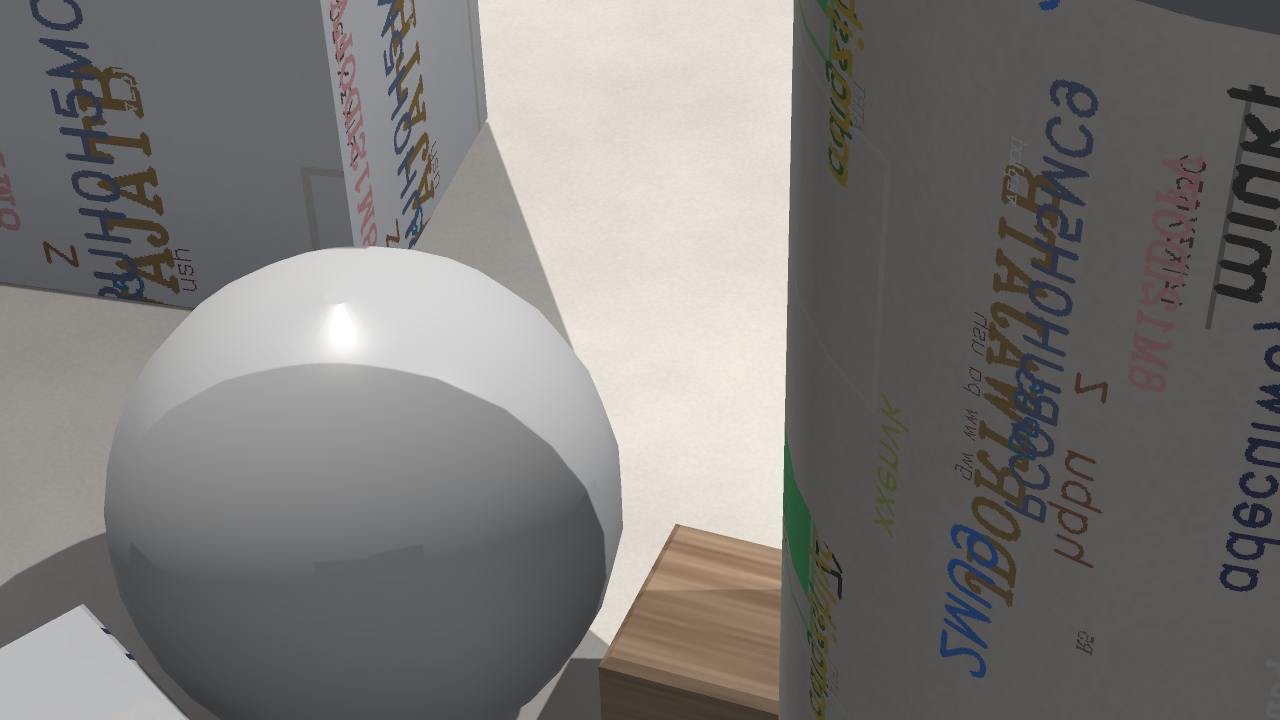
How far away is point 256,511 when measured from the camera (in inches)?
9.42

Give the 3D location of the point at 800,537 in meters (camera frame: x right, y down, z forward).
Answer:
(0.014, 0.016, 0.186)

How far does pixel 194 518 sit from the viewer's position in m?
0.242

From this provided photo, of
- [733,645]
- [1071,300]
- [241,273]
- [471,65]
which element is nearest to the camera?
[1071,300]

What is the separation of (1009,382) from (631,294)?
0.218 m

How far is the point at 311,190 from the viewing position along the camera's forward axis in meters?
0.338

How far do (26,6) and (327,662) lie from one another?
0.140 m

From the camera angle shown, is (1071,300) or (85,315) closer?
(1071,300)

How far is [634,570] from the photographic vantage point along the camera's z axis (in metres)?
0.308

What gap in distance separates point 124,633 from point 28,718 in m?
0.051

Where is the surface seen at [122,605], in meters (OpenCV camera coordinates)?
(-0.076, 0.036, 0.305)

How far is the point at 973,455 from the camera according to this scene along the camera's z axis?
15.2cm

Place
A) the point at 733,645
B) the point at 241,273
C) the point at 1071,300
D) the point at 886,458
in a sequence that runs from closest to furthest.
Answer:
the point at 1071,300
the point at 886,458
the point at 733,645
the point at 241,273

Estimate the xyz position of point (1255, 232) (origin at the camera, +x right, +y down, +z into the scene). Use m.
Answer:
(0.038, -0.008, 0.127)

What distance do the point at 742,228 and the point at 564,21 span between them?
85 millimetres

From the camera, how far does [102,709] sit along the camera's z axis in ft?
0.821

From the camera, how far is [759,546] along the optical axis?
27.1 cm

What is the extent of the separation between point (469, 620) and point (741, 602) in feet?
0.124

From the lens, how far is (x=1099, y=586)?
0.150m

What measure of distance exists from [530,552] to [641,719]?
0.029 metres

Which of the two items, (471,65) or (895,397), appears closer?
(895,397)

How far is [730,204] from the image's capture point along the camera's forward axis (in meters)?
0.382
